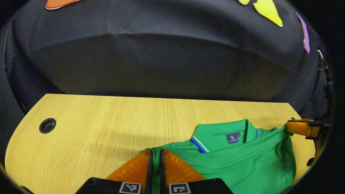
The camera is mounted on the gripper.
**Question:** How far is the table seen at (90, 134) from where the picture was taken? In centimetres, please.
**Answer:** Close to 17.3 cm.

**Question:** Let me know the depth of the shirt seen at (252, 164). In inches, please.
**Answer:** About 6.0 in from the camera.

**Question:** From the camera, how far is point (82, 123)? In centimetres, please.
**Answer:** Estimated at 19.1 cm.

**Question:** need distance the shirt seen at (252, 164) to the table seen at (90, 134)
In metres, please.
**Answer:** 0.311 m

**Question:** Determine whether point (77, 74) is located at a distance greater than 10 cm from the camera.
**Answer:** Yes.

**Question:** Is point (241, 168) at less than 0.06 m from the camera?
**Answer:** No.

